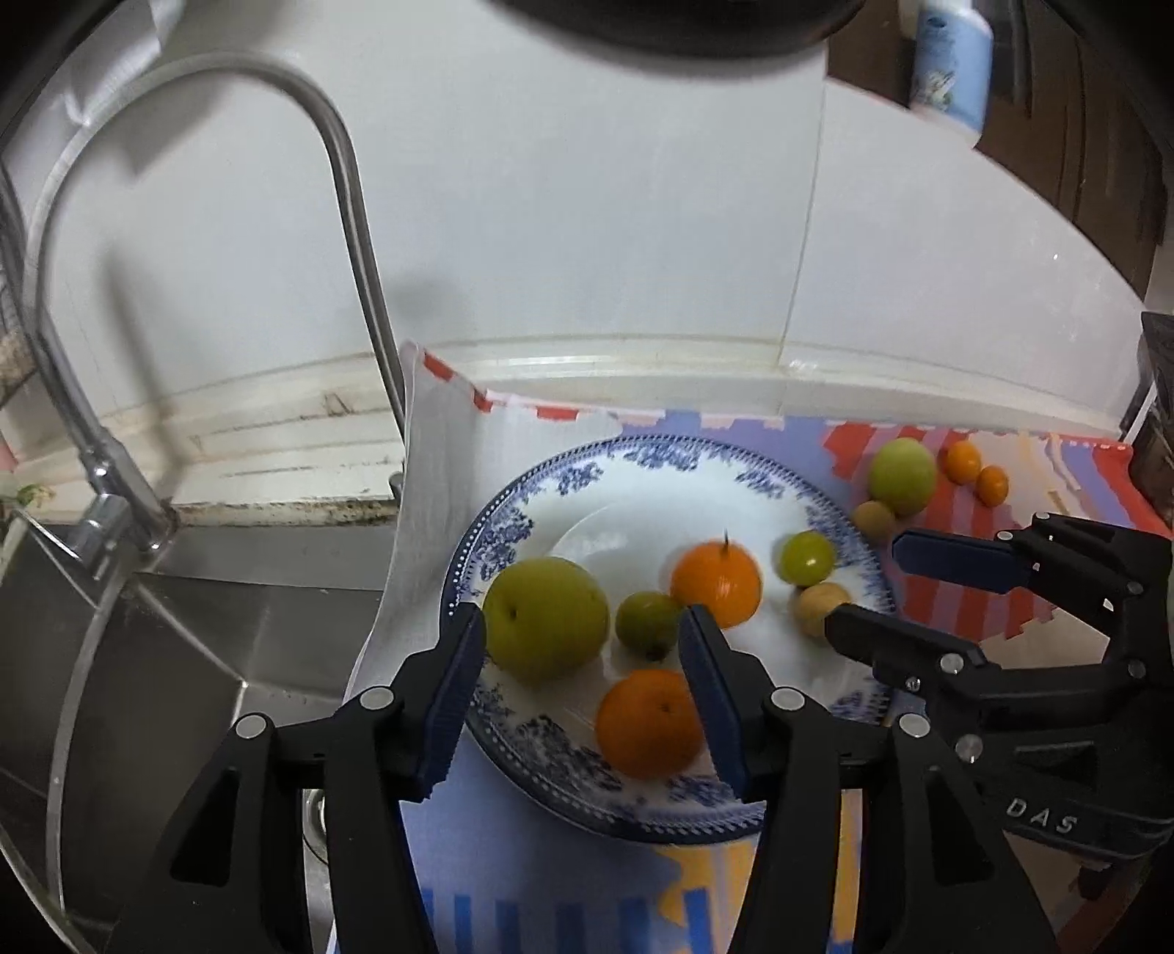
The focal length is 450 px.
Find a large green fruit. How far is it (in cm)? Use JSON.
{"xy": [544, 607], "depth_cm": 15.3}
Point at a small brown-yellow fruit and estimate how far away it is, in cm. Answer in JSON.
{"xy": [817, 601], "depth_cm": 17.9}
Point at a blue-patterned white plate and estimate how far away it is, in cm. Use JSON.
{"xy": [621, 508], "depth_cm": 24.2}
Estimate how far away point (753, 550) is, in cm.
22.3
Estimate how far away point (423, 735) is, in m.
0.067
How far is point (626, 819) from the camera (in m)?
0.127
